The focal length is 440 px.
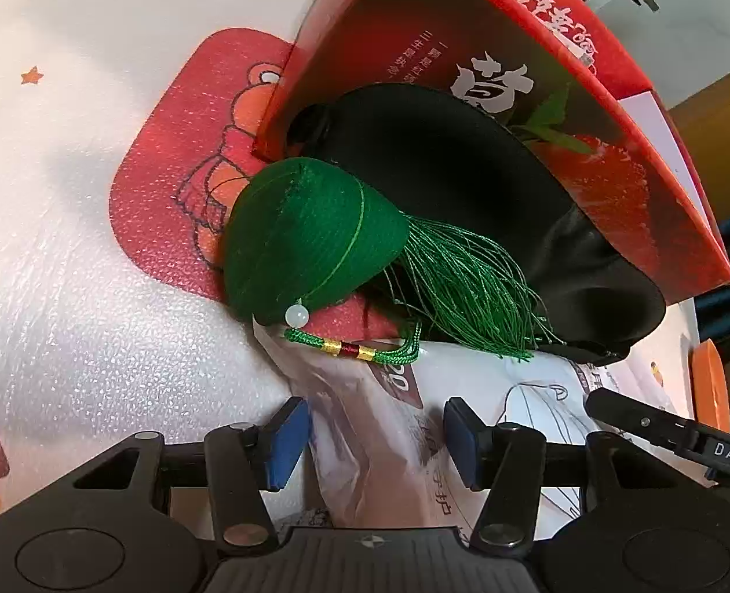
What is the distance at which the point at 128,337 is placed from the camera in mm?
138

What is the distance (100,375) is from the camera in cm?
12.8

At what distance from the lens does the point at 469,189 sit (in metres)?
0.16

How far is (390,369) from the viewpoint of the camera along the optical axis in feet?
0.50

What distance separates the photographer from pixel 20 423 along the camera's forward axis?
106mm

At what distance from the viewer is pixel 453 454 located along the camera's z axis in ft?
0.40

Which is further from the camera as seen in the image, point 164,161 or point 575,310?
point 575,310

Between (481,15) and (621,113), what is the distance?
7.1cm

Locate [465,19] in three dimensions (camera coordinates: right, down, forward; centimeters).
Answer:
(3.3, -9.1, 11.9)

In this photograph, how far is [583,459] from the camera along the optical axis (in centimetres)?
8.3

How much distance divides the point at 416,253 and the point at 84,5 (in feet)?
0.75

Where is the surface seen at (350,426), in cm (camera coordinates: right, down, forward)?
(-0.5, 4.3, 13.9)

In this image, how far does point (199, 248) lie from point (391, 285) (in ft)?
0.26

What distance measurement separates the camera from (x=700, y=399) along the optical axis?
40.3cm

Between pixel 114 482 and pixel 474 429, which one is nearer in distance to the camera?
pixel 114 482

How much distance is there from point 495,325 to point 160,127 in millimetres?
176

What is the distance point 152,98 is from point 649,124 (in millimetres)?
394

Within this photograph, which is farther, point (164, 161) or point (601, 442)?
point (164, 161)

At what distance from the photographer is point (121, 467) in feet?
0.26

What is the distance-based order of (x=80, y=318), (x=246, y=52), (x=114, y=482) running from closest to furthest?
(x=114, y=482) < (x=80, y=318) < (x=246, y=52)

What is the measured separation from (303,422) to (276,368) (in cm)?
3.6

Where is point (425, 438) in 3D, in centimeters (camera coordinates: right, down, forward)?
(2.0, 4.8, 14.1)

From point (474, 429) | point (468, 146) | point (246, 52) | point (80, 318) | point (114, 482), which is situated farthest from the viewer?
point (246, 52)
